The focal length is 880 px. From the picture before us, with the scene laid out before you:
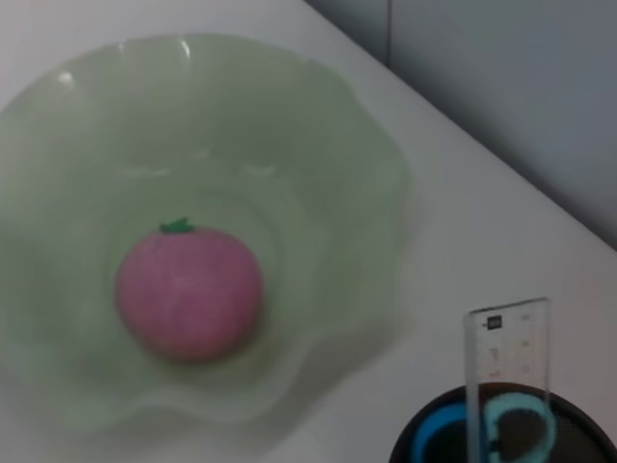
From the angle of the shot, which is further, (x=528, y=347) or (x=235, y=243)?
(x=235, y=243)

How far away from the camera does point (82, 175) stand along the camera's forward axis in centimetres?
47.2

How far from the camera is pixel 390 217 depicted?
42.1 centimetres

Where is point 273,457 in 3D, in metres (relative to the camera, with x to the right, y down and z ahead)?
(-0.016, 0.104, 0.406)

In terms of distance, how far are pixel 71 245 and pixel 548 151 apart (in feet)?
0.84

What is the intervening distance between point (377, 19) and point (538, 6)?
0.445ft

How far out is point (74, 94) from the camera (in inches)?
18.28

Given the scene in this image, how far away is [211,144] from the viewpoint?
49.0 centimetres

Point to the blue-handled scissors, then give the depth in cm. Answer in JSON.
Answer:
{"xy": [485, 443], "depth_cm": 30.1}

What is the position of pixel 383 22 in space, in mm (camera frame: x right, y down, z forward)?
(45, -124, 532)

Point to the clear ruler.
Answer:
(509, 387)

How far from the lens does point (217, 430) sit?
0.41 metres

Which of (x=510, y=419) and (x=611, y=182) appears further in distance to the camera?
(x=611, y=182)

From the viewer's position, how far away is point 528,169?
1.628 ft

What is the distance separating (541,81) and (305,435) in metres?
0.21

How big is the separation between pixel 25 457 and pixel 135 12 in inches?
11.21

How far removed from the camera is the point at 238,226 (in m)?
0.47

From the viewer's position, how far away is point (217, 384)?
0.42 meters

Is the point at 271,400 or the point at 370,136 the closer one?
the point at 271,400
